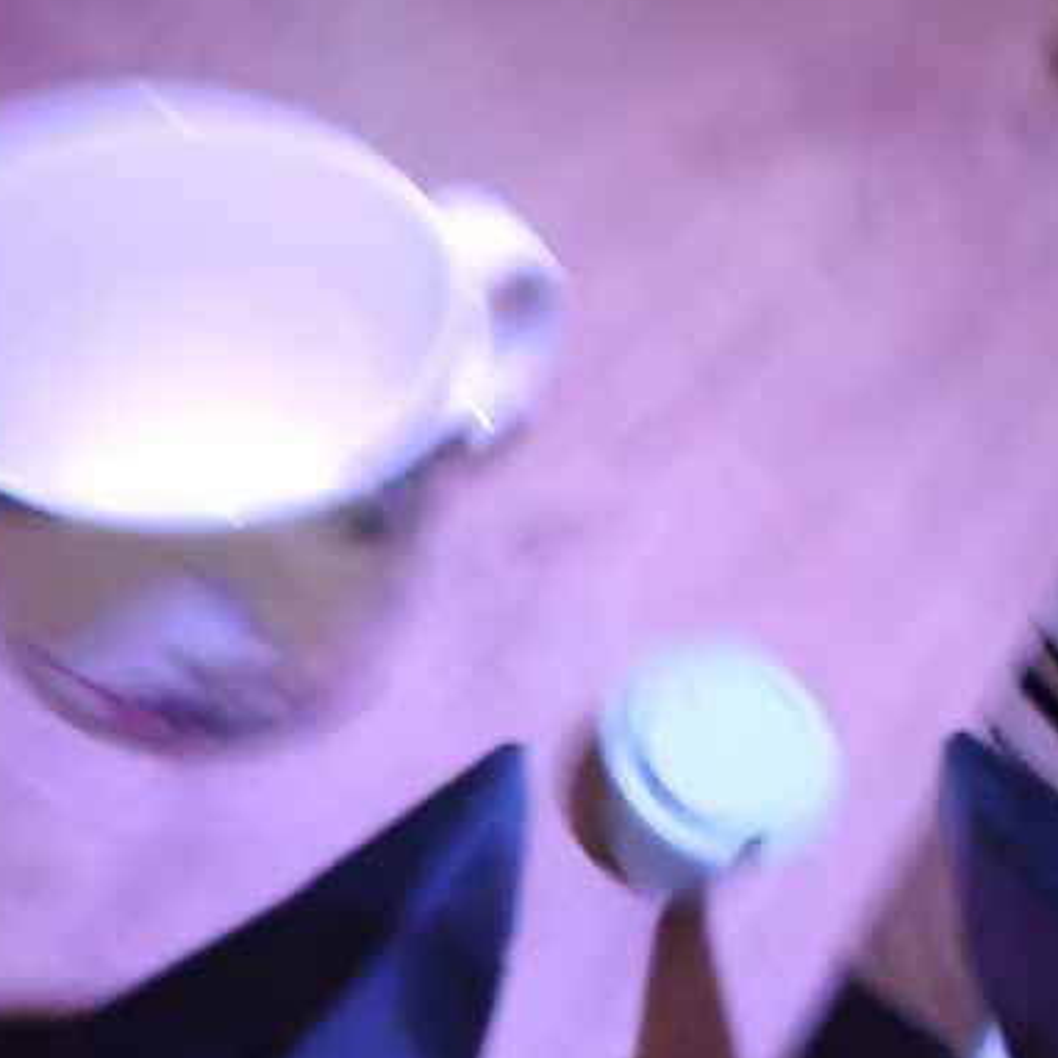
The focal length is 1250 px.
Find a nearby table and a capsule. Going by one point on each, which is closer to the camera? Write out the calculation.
Nearby table: pixel (895, 320), depth: about 32.7 cm
Capsule: pixel (712, 759), depth: about 19.1 cm
Compare the depths: 19.1 < 32.7
Answer: capsule
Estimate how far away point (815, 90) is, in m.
0.385
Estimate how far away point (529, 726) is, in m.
0.233
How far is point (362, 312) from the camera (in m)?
0.214
